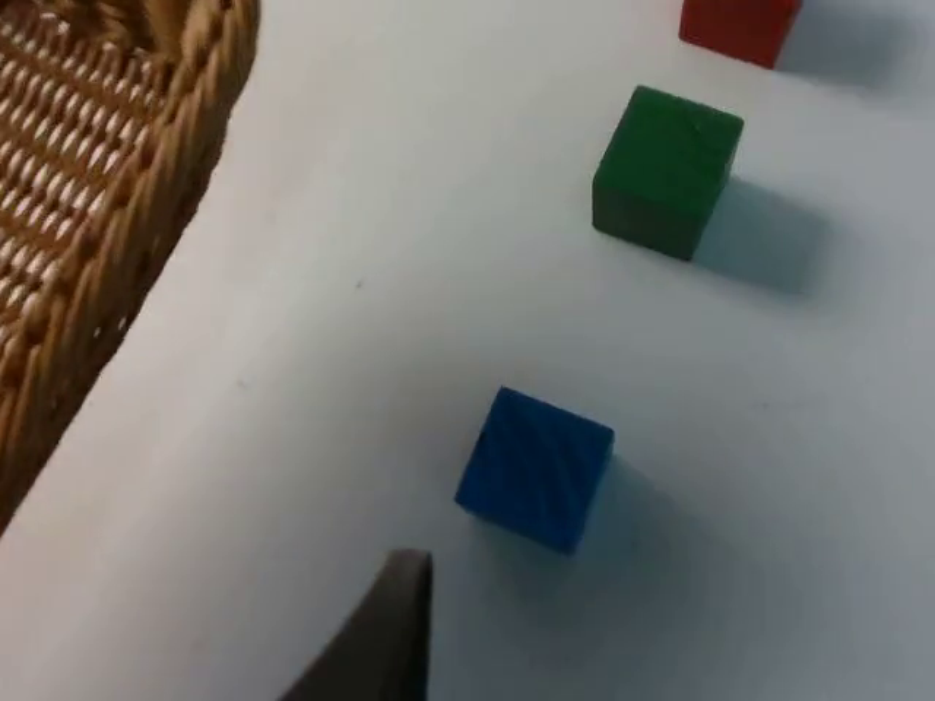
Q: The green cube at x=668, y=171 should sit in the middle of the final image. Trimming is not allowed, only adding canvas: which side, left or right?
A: right
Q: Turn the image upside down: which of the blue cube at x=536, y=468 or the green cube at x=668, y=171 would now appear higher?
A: the blue cube
